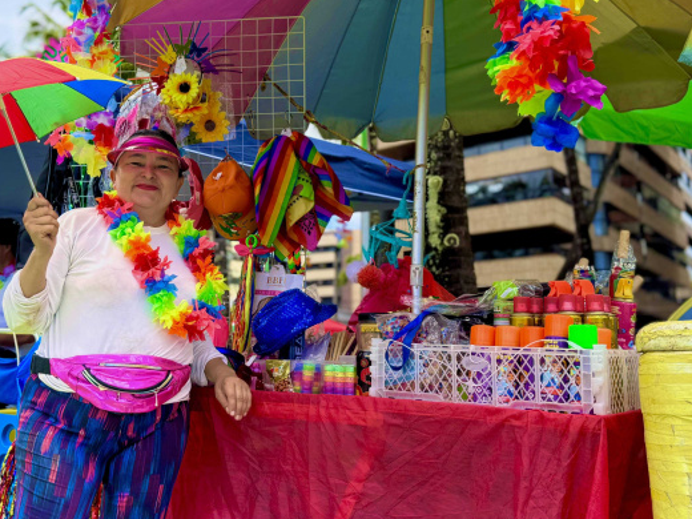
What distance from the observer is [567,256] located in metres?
33.7

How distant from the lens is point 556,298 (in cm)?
245

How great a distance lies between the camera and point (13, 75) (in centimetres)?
250

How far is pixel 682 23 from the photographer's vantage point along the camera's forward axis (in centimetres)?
402

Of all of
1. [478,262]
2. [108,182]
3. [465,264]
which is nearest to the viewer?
[108,182]

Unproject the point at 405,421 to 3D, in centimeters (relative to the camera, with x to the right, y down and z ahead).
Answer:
(16, 46, 241)

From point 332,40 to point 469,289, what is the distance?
2.40 meters

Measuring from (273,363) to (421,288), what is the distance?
59 cm

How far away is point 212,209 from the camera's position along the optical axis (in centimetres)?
324

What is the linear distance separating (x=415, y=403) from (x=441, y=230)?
13.8 feet

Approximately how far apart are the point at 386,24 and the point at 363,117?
24.9 inches

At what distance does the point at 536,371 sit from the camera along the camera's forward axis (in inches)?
91.3

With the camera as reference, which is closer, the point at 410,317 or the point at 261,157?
the point at 410,317

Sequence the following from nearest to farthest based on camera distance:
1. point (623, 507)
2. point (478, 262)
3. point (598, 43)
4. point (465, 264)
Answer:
point (623, 507)
point (598, 43)
point (465, 264)
point (478, 262)

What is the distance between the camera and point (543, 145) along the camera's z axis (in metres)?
2.43

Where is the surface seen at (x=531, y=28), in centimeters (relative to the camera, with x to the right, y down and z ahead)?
(50, -63, 232)

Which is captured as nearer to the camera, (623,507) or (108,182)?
(623,507)

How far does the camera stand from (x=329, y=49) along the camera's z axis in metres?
4.65

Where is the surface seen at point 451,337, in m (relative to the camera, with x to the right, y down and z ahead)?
(0.32, 0.24, 2.62)

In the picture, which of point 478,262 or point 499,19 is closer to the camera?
point 499,19

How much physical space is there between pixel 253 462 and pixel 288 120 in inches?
77.9

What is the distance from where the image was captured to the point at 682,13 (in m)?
3.97

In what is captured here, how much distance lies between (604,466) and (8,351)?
9.07ft
